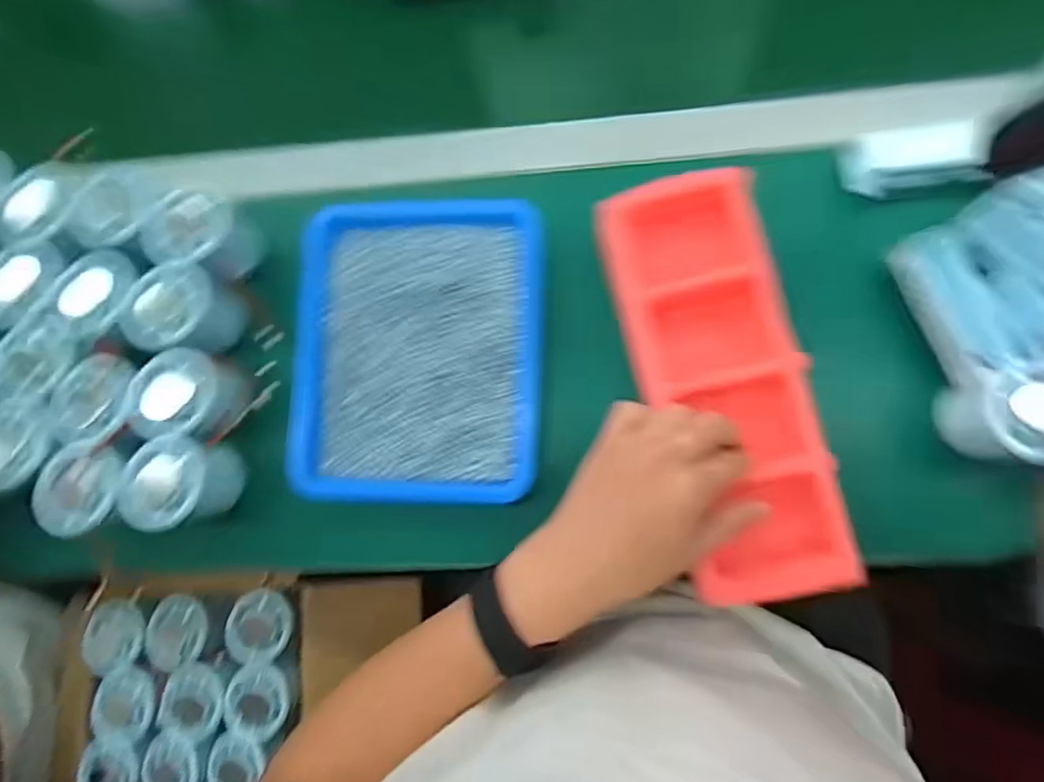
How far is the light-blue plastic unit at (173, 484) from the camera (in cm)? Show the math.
Edge pixels: (119, 484), (246, 484)
Real size ≈ 9.0 cm
Size in the image = 246 − 119 = 127 px
Focal length ≈ 570 px
Depth = focal length × real size / size in the image = 570 × 9.0 / 127 = 40.4 cm
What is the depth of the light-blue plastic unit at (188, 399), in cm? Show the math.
Edge pixels: (127, 393), (252, 393)
Real size ≈ 8.9 cm
Size in the image = 252 − 127 = 125 px
Depth = focal length × real size / size in the image = 570 × 8.9 / 125 = 40.6 cm
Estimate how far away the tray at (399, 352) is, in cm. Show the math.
Edge pixels: (420, 201), (418, 502)
Real size ≈ 22.4 cm
Size in the image = √((420 − 418)² + (502 − 201)²) = 301 px
Depth = focal length × real size / size in the image = 570 × 22.4 / 301 = 42.4 cm
